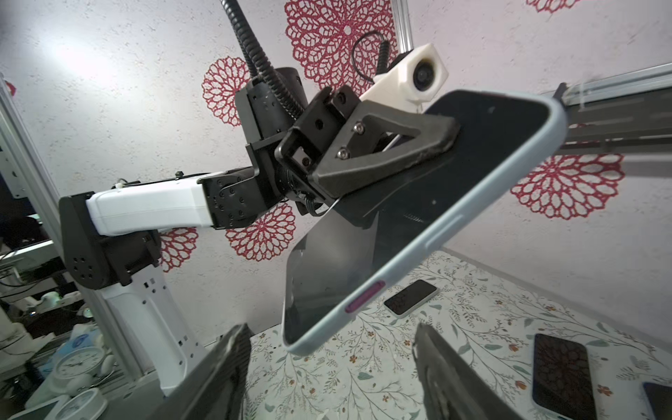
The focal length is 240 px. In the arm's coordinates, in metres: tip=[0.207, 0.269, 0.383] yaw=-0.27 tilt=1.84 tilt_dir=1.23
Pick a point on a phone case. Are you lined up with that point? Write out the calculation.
Phone case: pixel (547, 139)
Spot straight below the gripper: below the picture
Error right in the picture ≈ 0.087 m
Error up in the picture ≈ -0.005 m (as if seen from straight overhead; perspective puts the point's pixel above the landing spot)
Picture right, in the arm's axes = (cos(yaw), sin(yaw)) = (cos(-0.27), sin(-0.27)) = (0.964, -0.267)
Picture up, in the arm's axes = (-sin(yaw), cos(yaw)) = (0.267, 0.964)
Move = error right × picture right + error up × picture up = 0.087 × (0.964, -0.267) + (-0.005) × (0.267, 0.964) = (0.083, -0.028) m
Target = tip + move = (0.207, 0.269) + (0.083, -0.028) = (0.290, 0.241) m
Distance to move = √(0.083² + (-0.028)²) = 0.088 m
Lined up (within 0.02 m)? 0.088 ≥ 0.02, so no
